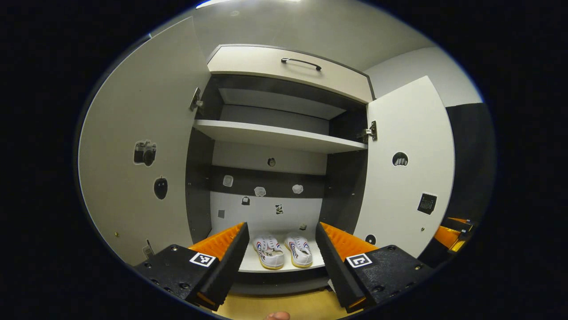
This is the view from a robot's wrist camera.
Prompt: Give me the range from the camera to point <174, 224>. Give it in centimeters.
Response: approximately 18.4 centimeters

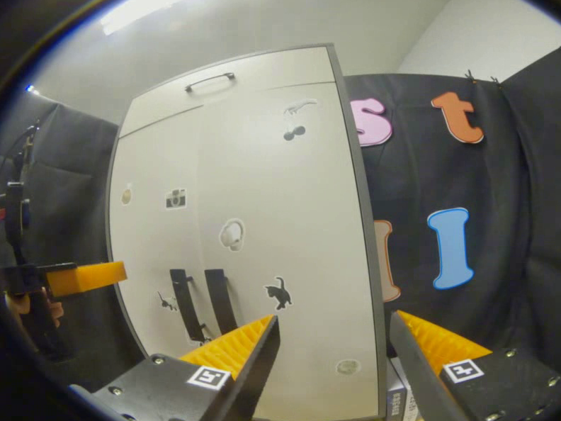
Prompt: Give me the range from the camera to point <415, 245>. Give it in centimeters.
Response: approximately 61.5 centimeters

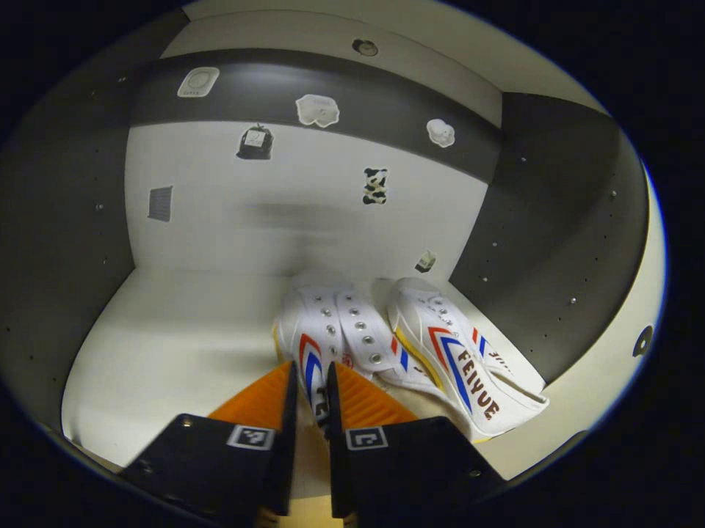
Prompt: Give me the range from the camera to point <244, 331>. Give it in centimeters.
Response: approximately 18.5 centimeters

